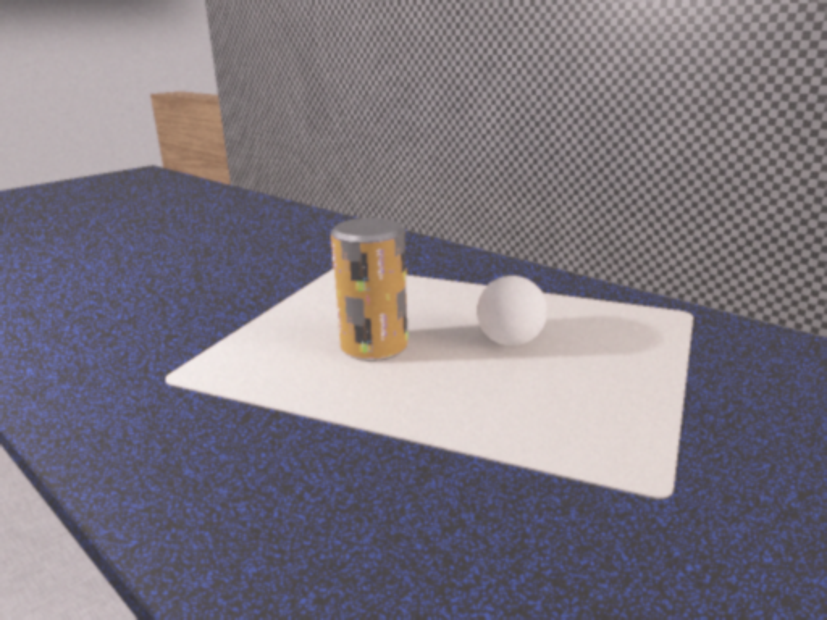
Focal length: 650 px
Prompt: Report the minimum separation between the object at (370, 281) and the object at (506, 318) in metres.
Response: 0.067 meters

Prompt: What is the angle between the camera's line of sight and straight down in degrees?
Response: 66 deg

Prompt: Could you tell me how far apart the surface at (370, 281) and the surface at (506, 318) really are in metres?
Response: 0.128 meters

